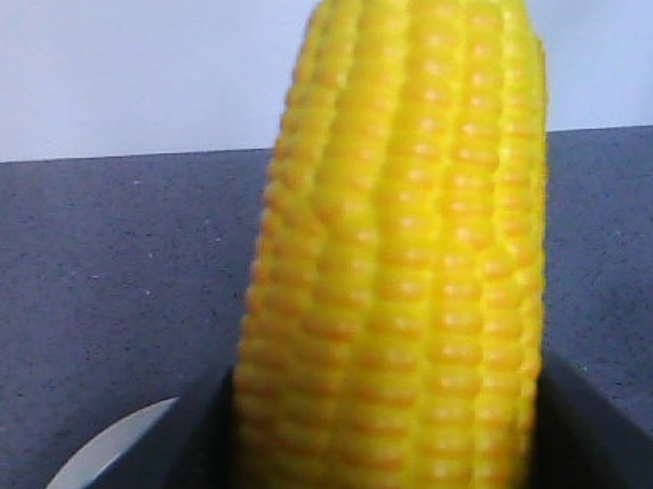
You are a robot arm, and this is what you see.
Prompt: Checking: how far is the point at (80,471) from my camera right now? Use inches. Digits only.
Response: 17.4

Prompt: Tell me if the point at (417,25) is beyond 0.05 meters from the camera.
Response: yes

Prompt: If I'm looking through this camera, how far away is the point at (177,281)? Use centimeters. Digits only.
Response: 56.8

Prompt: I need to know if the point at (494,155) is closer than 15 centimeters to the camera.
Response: yes

